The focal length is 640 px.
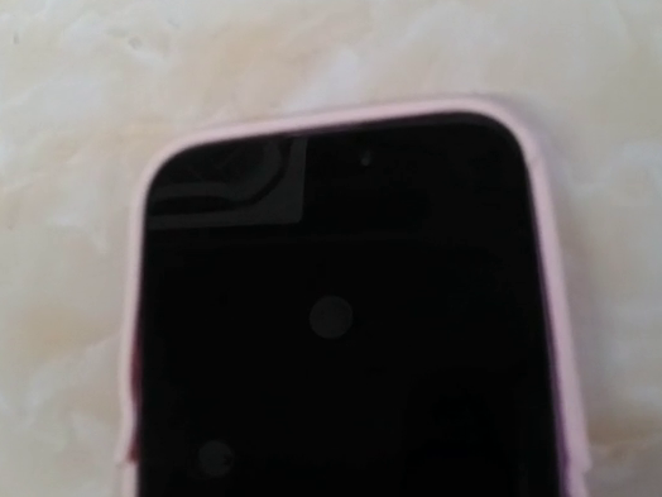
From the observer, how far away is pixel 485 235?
0.112 m

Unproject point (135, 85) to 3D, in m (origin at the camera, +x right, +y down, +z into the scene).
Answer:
(-0.044, -0.037, 0.141)

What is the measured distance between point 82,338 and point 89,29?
0.076 m

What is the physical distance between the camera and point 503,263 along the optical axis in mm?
110

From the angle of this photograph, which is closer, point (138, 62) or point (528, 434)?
point (528, 434)

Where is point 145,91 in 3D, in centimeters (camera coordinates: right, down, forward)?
(-4.2, -3.5, 14.0)

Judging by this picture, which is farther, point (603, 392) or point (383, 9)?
point (383, 9)

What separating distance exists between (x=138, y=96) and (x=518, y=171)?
0.084 meters

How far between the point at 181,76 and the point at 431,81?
0.055 metres

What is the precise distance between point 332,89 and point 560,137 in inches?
1.85

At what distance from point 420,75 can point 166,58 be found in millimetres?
58

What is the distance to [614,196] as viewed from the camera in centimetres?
11.6

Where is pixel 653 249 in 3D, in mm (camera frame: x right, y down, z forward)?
(60, 0, 112)

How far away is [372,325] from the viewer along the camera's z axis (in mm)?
110

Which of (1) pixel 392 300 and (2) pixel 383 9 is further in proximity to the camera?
(2) pixel 383 9

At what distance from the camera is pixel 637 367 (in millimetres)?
107

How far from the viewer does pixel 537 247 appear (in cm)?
11.1

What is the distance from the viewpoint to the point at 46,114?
0.470 ft

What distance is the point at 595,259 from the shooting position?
4.45 inches

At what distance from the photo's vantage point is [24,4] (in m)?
0.156

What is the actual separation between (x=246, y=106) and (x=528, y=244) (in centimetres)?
6.4
